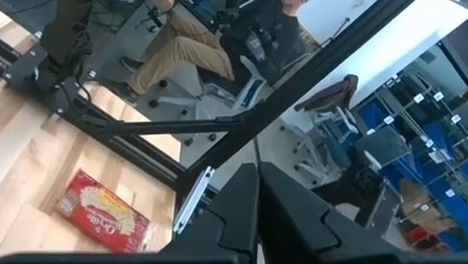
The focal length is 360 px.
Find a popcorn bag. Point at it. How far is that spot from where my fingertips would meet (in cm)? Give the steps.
Where the fingertips would meet: at (260, 177), depth ~ 11.0 cm
Popcorn bag: at (90, 205), depth ~ 60.1 cm
Forward = object depth - fingertip depth = 60.1 - 11.0 = 49.1 cm
Right of the fingertips ~ -24.0 cm
Down from the fingertips ~ 13.4 cm
Distance = sqrt(forward**2 + right**2 + down**2) = sqrt(49.1**2 + (-24.0)**2 + 13.4**2) = 56.3 cm
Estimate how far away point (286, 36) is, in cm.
258.0
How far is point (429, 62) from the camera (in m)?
4.468
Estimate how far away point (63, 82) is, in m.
0.697
